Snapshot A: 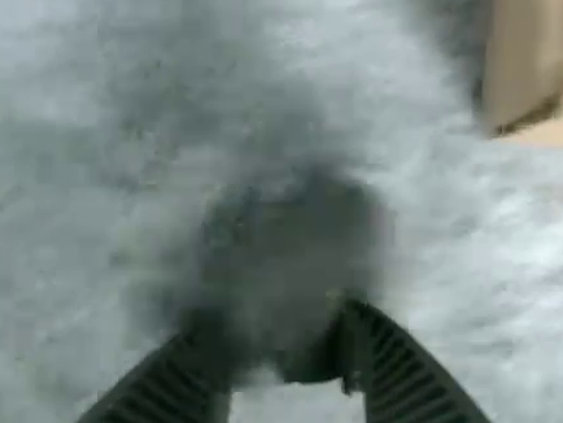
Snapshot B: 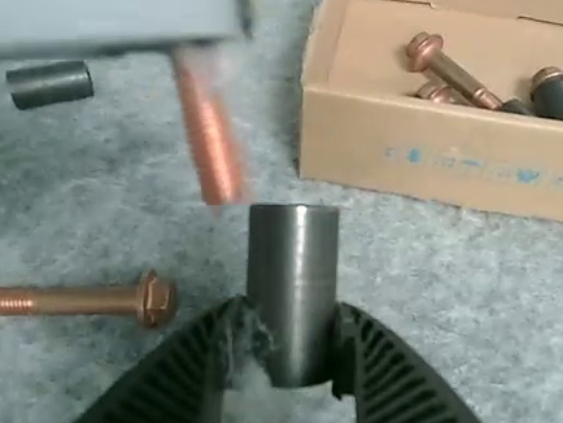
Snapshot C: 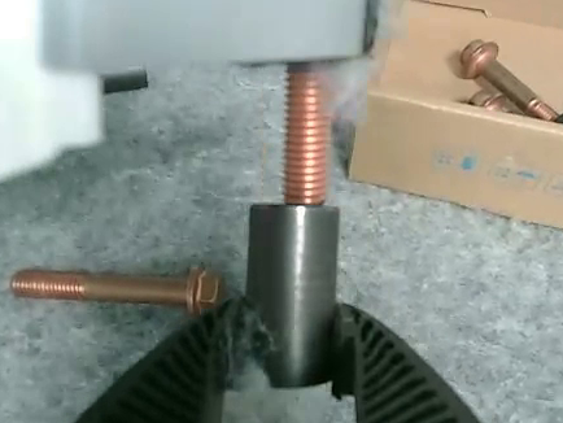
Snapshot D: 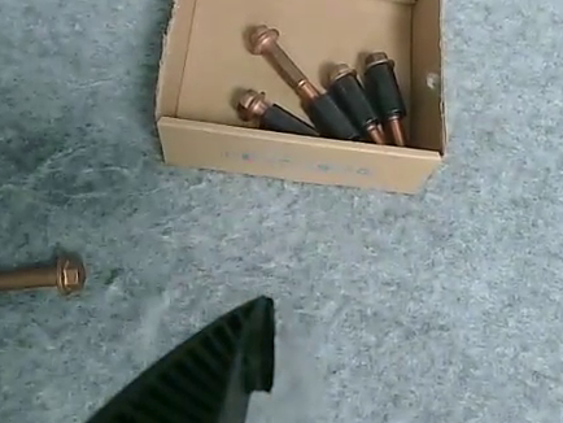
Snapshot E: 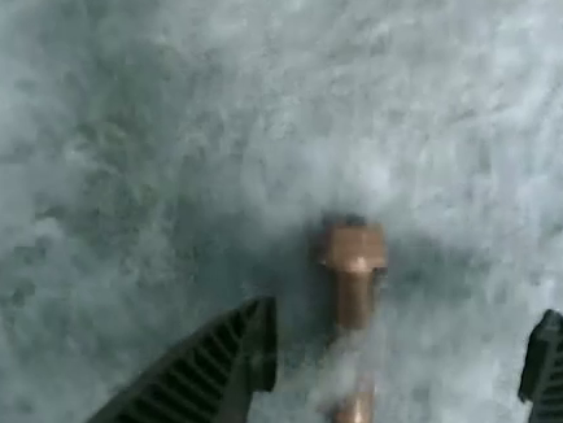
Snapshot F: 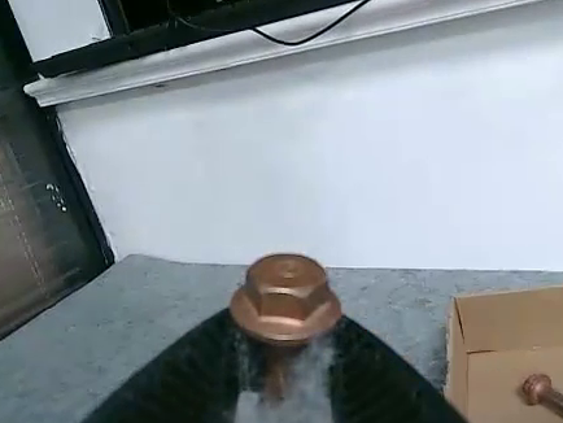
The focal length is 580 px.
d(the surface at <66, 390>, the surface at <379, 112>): 39.1 centimetres
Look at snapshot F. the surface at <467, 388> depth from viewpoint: 40.0 centimetres
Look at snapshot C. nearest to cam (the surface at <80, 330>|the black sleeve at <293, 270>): The black sleeve at <293, 270>
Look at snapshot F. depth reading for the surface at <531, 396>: 36.5 centimetres
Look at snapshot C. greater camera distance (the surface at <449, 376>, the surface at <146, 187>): The surface at <146, 187>
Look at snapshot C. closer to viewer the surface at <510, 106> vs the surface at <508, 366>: The surface at <508, 366>
